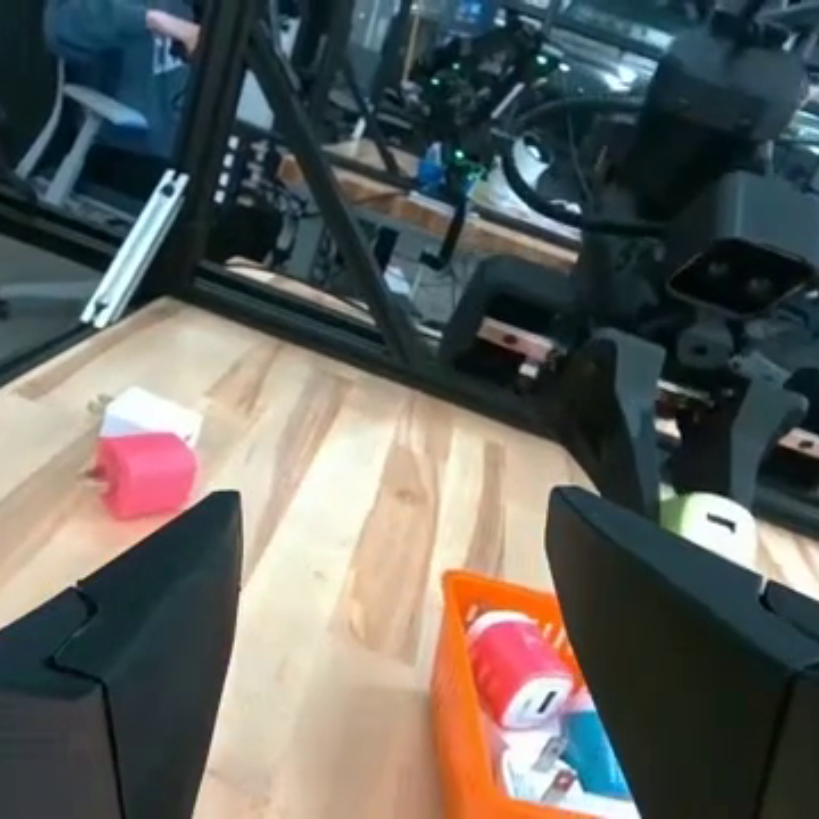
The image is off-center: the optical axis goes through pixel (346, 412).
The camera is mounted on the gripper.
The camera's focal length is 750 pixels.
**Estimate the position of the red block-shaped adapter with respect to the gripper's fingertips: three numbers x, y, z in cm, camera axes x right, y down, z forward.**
(-10.7, 1.2, 25.8)

